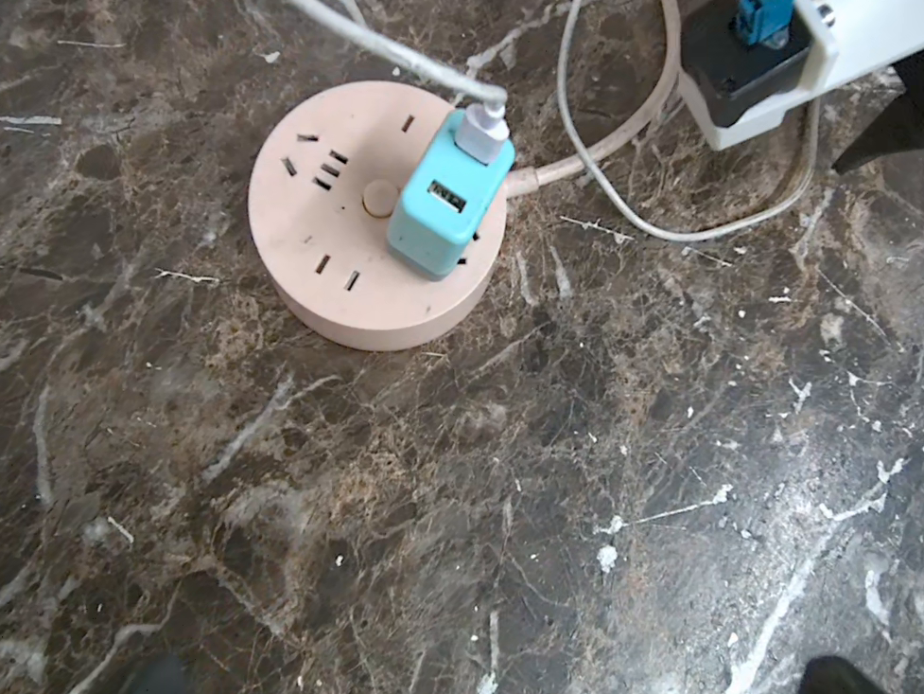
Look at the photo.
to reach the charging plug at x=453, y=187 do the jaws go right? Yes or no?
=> no
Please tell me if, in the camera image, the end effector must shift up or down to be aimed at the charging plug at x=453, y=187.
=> The gripper, to aim squarely at the charging plug at x=453, y=187, must move in the image up.
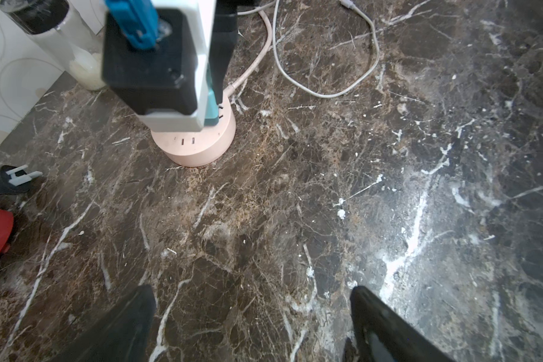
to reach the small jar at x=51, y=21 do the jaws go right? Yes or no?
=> no
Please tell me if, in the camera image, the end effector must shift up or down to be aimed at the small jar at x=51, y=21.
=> The gripper, to aim squarely at the small jar at x=51, y=21, must move in the image up.
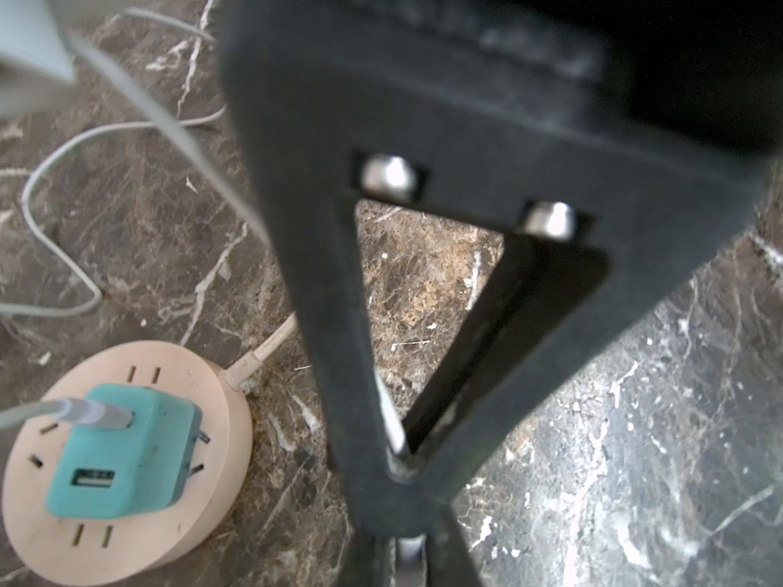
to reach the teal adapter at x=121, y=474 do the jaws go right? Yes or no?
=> no
